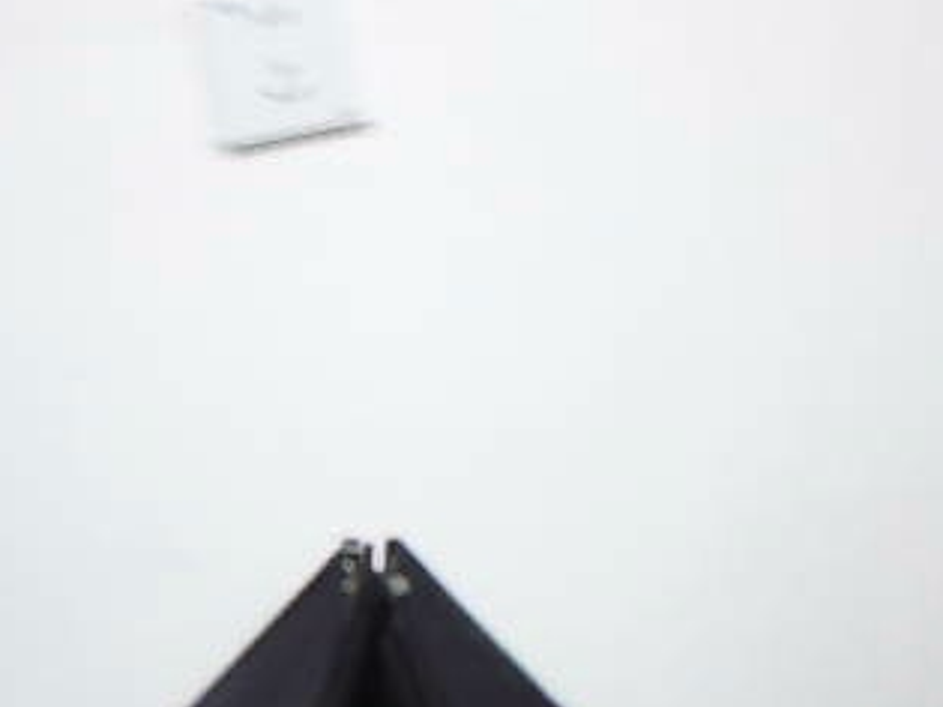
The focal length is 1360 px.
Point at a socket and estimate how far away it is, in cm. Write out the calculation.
Position in the image: (282, 58)
Endpoints: (198, 75), (353, 45)
Size in the image = √((353 − 198)² + (75 − 45)²) = 158 px
True size ≈ 9.6 cm
Depth = focal length × true size / size in the image = 1360 × 9.6 / 158 = 82.6 cm
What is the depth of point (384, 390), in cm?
84.9
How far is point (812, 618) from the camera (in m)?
0.893
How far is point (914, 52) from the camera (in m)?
0.857
